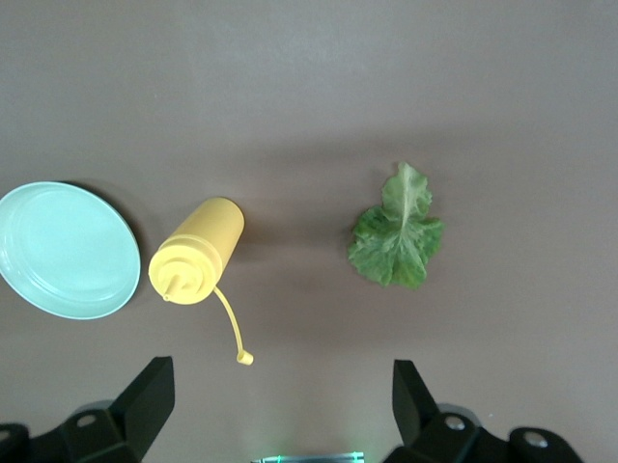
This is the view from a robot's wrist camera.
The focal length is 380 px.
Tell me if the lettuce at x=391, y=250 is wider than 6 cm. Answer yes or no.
Yes.
